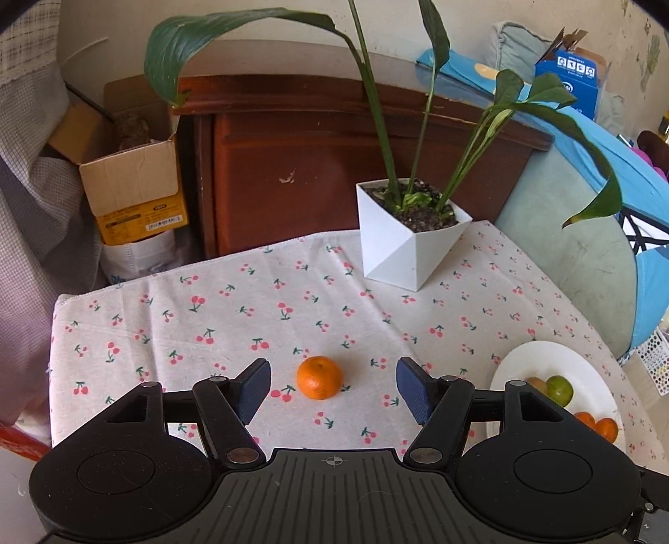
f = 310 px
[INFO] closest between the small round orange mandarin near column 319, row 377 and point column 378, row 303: small round orange mandarin near column 319, row 377
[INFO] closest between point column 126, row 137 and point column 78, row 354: point column 78, row 354
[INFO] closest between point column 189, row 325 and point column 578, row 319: point column 189, row 325
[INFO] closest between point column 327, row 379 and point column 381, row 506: point column 381, row 506
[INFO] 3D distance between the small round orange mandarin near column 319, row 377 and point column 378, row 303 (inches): 4.4
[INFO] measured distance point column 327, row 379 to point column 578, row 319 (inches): 14.1
